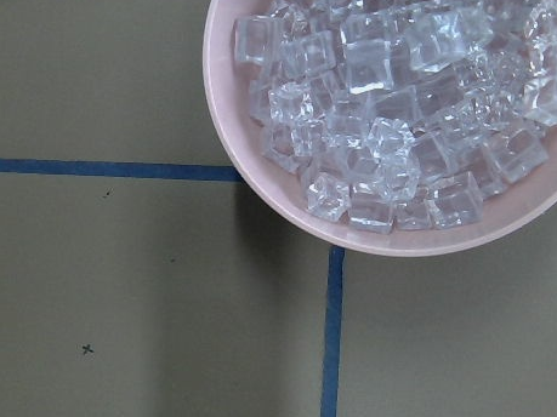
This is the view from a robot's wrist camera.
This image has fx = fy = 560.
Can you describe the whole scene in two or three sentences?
A round, light pink bowl full of clear, cube-like pieces is at the upper right, partly cut off by the edge of the photo. It rests on a dull grey-brown surface with blue lines running across and down it. A few small dark marks are visible on the surface at the left.

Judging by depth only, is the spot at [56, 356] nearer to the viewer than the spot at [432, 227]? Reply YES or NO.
NO

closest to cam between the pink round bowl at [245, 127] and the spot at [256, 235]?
pink round bowl at [245, 127]

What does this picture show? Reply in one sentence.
A pale pink bowl filled with clear, ice-like chunks sits on a grey-brown surface marked with blue lines.

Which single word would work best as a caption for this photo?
Bowl

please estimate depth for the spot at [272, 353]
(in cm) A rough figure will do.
37

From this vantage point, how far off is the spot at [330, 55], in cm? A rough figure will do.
32

